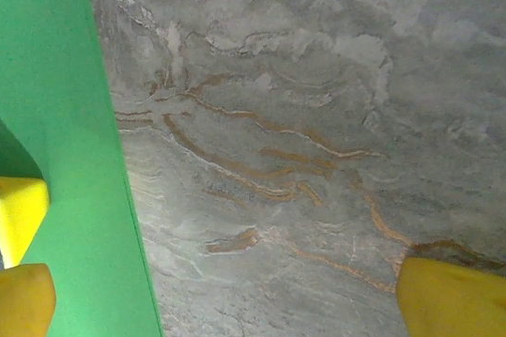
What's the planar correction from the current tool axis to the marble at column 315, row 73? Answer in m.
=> right: 0.024 m and up: 0.047 m
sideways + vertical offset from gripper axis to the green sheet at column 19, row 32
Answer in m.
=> left: 0.095 m and up: 0.045 m
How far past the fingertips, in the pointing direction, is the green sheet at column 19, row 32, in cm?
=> approximately 10.6 cm
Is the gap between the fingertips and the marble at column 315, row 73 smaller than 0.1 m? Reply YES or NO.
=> YES
